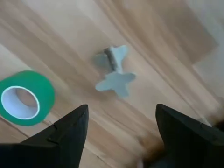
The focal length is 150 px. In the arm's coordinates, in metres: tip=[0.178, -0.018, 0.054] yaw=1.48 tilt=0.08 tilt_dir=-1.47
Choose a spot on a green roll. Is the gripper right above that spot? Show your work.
Green roll: at (24, 98)
Where the gripper would land: (123, 78)
Gap right in the picture ≈ -0.128 m
Gap up in the picture ≈ -0.033 m
Picture right, in the arm's axes = (cos(yaw), sin(yaw)) = (cos(1.48), sin(1.48)) = (0.091, 0.996)
Picture up, in the arm's axes = (-sin(yaw), cos(yaw)) = (-0.996, 0.091)
Move = gap right × picture right + gap up × picture up = -0.128 × (0.091, 0.996) + (-0.033) × (-0.996, 0.091) = (0.021, -0.130) m
Goal = tip + move = (0.178, -0.018) + (0.021, -0.130) = (0.199, -0.148) m
Length of the move = √(0.021² + (-0.130)²) = 0.132 m
Lined up (within 0.02 m)? 0.132 ≥ 0.02, so no
